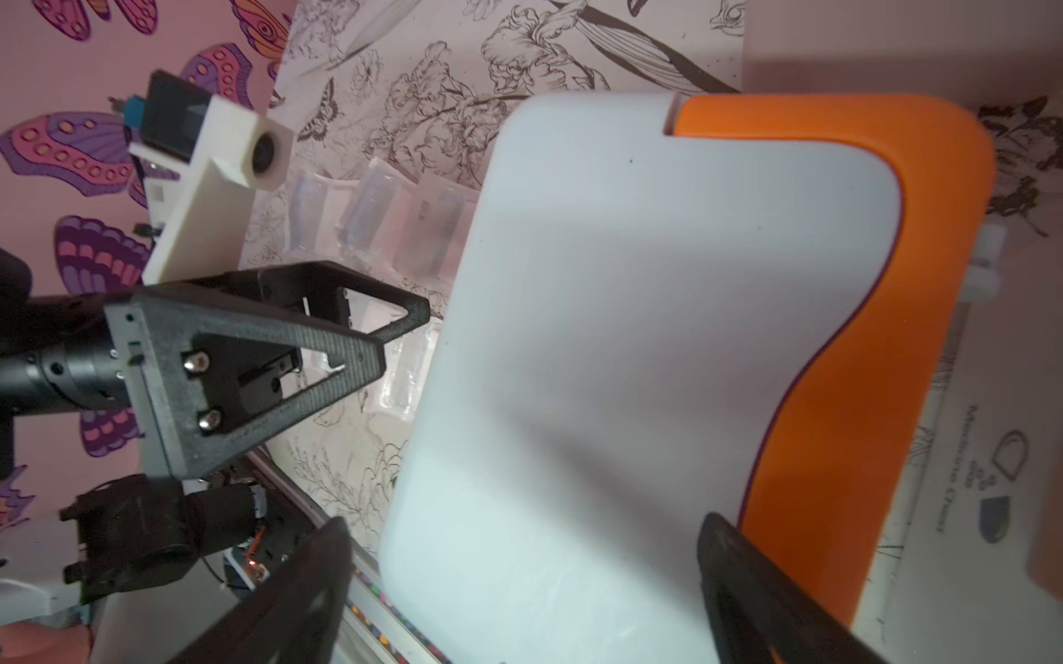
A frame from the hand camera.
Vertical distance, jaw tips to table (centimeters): 18.9
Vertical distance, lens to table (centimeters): 27.9
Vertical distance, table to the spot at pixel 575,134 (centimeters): 15.6
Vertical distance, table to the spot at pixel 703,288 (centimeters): 15.6
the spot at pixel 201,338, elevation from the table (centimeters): 21.2
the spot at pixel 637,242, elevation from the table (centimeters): 15.6
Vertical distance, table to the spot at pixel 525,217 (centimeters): 15.6
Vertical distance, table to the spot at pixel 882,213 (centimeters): 15.7
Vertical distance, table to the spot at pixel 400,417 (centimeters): 0.0
